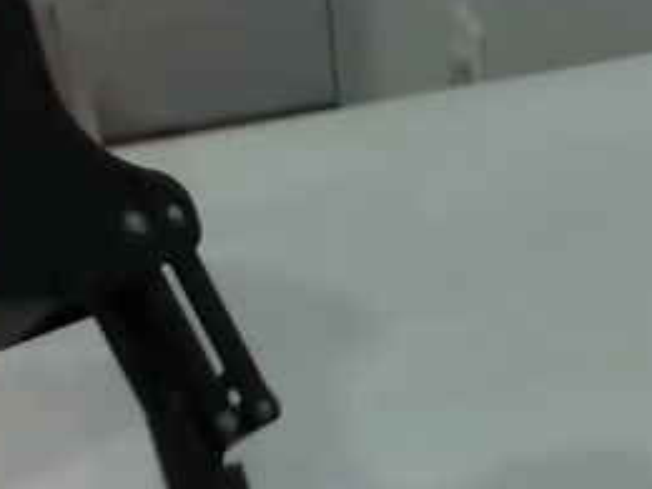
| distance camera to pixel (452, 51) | 145.0 centimeters |
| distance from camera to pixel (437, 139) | 69.0 centimeters |
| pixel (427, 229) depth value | 62.1 centimeters |
